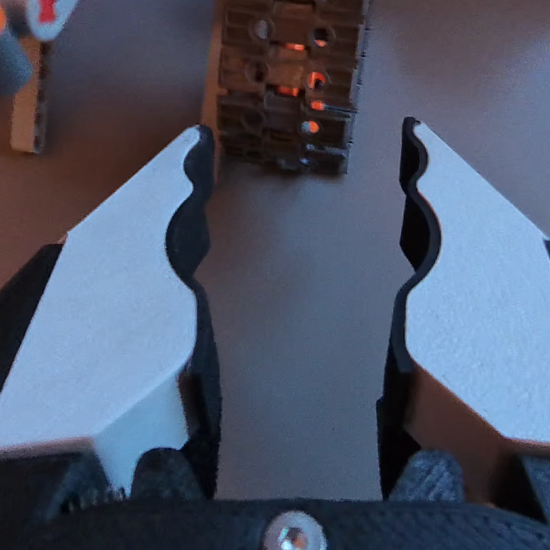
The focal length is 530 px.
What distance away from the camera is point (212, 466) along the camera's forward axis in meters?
0.17

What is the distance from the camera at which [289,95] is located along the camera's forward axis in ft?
0.48

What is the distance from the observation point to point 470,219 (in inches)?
3.73

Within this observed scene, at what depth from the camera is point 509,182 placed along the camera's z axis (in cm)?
17.8
